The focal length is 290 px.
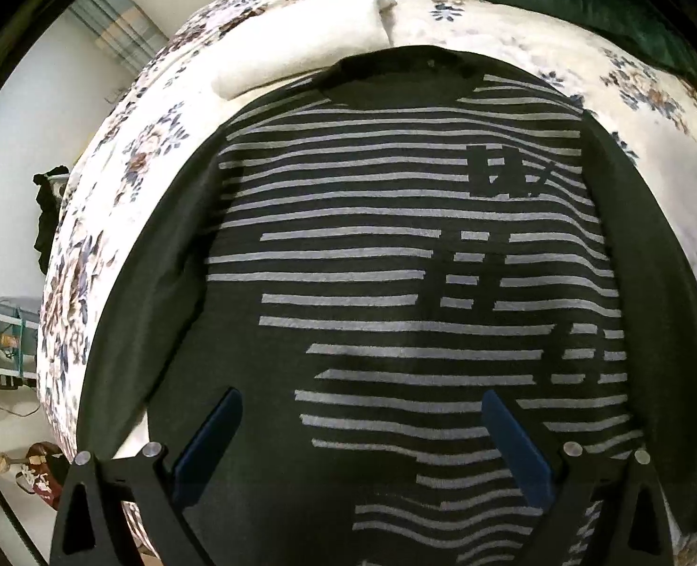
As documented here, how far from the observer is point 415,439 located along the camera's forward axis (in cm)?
16.6

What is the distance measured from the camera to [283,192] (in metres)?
0.244

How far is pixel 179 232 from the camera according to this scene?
24.5 centimetres

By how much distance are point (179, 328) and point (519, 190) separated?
1.028 ft

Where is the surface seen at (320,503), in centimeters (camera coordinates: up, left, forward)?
(-16.0, 2.3, 16.6)

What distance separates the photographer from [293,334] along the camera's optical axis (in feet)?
0.682

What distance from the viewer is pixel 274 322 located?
214mm

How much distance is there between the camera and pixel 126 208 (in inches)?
12.90

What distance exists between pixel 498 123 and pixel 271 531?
0.412 m

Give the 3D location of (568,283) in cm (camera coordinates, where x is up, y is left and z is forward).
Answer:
(0.2, -15.7, 16.5)

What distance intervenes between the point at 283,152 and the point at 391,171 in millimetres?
109

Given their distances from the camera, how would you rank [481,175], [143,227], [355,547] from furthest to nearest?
[143,227]
[481,175]
[355,547]

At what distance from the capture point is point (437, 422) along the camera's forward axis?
0.543 ft

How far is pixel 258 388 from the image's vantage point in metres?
0.202

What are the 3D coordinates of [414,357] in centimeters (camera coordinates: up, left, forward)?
(-4.9, -4.3, 18.2)

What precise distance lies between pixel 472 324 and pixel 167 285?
26.2 cm

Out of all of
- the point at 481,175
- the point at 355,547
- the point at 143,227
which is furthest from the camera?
the point at 143,227

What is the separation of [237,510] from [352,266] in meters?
0.228

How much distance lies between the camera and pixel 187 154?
31.3 centimetres

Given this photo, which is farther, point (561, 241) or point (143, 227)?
point (143, 227)

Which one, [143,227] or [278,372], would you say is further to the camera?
[143,227]

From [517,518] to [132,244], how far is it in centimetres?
48.4

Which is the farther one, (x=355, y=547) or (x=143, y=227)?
(x=143, y=227)
